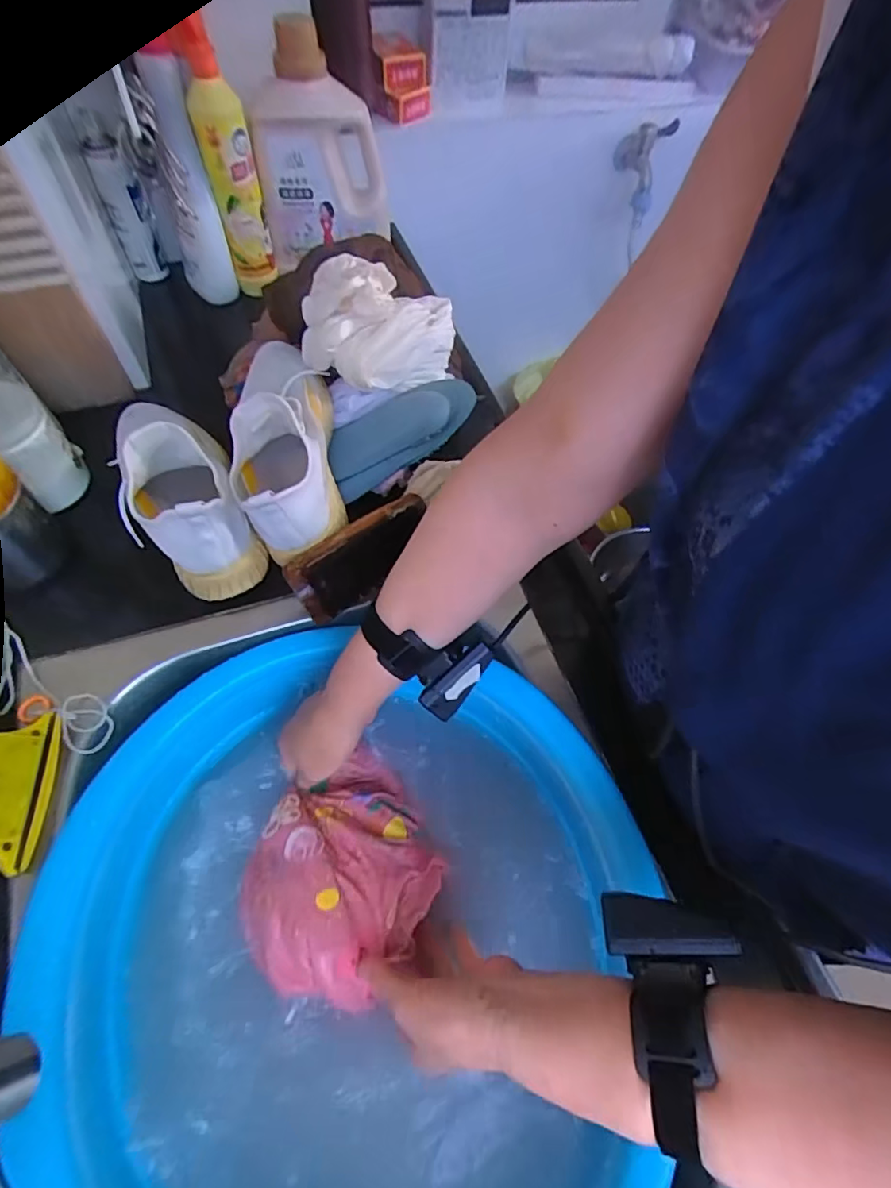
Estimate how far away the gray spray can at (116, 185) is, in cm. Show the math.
Edges: (84, 108), (159, 282)
Physical size ≈ 23.6 cm
Size in pixels = √((159 − 84)² + (282 − 108)²) = 189 px
Focal length ≈ 530 px
Depth = focal length × physical size / size in pixels = 530 × 23.6 / 189 = 66.2 cm
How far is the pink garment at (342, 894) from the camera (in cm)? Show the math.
Edges: (395, 776), (275, 990)
Physical size ≈ 20.2 cm
Size in pixels = √((395 − 275)² + (990 − 776)²) = 245 px
Depth = focal length × physical size / size in pixels = 530 × 20.2 / 245 = 43.7 cm
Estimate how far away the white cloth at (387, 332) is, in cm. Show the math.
Edges: (302, 336), (455, 336)
Physical size ≈ 15.4 cm
Size in pixels = 455 − 302 = 153 px
Depth = focal length × physical size / size in pixels = 530 × 15.4 / 153 = 53.3 cm
